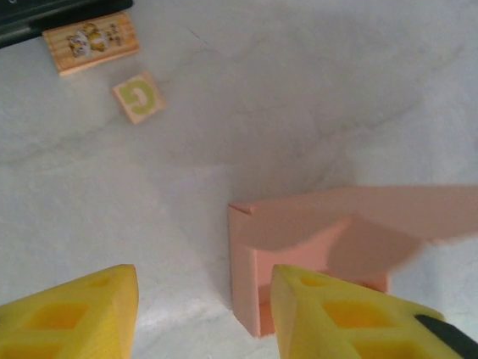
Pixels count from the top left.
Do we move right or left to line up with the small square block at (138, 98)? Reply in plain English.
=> Looks like left.
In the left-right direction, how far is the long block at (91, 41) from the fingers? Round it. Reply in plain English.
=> For the long block at (91, 41): 0.08 m to the left.
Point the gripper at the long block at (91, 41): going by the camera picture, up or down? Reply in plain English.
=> It's up.
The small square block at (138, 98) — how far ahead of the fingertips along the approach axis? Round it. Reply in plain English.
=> About 0.17 m along the axis.
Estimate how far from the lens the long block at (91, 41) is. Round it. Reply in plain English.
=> 0.23 m.
